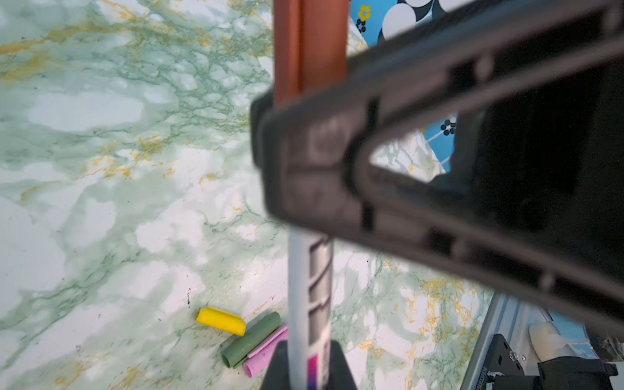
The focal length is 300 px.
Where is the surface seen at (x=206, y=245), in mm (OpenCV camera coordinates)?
(-96, 42, 271)

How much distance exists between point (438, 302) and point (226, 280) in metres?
0.318

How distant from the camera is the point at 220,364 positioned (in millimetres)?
242

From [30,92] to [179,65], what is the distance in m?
0.138

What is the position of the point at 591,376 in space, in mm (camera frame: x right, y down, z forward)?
(305, 187, 336)

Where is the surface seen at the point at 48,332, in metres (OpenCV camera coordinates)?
(-0.170, 0.083, 0.191)

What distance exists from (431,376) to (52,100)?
478 millimetres

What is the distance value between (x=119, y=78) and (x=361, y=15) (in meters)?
0.590

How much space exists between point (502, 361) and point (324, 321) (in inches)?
20.59

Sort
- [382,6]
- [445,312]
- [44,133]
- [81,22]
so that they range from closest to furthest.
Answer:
[44,133]
[81,22]
[445,312]
[382,6]

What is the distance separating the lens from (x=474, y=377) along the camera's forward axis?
1.377 feet

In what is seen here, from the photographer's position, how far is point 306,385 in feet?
0.229

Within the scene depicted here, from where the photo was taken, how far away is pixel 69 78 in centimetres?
25.4

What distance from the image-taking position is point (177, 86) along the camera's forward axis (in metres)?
0.317

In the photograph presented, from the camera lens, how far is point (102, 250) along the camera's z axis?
22.3 cm

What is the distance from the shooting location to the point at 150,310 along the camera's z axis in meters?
0.228

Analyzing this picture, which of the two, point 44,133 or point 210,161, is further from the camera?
point 210,161

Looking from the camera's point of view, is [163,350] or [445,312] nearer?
[163,350]

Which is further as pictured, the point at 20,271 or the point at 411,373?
the point at 411,373

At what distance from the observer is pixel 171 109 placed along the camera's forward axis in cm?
30.2

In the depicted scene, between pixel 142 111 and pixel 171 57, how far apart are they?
81mm

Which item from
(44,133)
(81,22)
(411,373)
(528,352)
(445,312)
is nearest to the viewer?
(44,133)

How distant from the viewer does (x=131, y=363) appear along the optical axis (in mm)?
209
